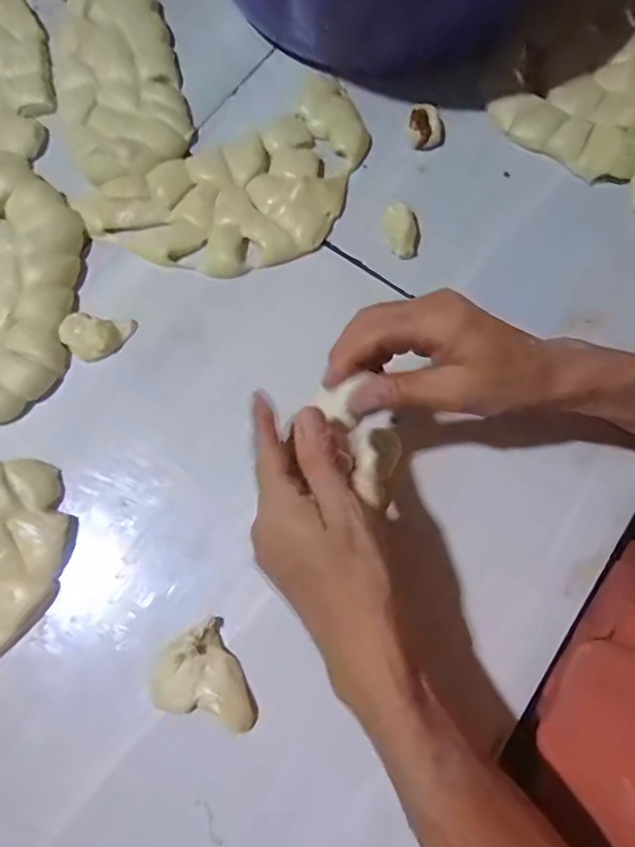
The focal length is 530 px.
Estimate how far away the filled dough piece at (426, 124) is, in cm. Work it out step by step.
Edges: (426, 104), (426, 150)
Real size ≈ 4.2 cm
Size in the image = 150 − 104 = 46 px
Depth = focal length × real size ÷ size in the image = 530 × 4.2 ÷ 46 = 48.4 cm
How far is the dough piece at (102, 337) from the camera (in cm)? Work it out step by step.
Edges: (59, 325), (130, 337)
Real size ≈ 5.9 cm
Size in the image = √((130 − 59)² + (337 − 325)²) = 72 px
Depth = focal length × real size ÷ size in the image = 530 × 5.9 ÷ 72 = 43.4 cm
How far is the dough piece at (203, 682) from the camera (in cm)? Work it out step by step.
Edges: (199, 623), (244, 733)
Real size ≈ 7.9 cm
Size in the image = √((244 − 199)² + (733 − 623)²) = 119 px
Depth = focal length × real size ÷ size in the image = 530 × 7.9 ÷ 119 = 35.2 cm
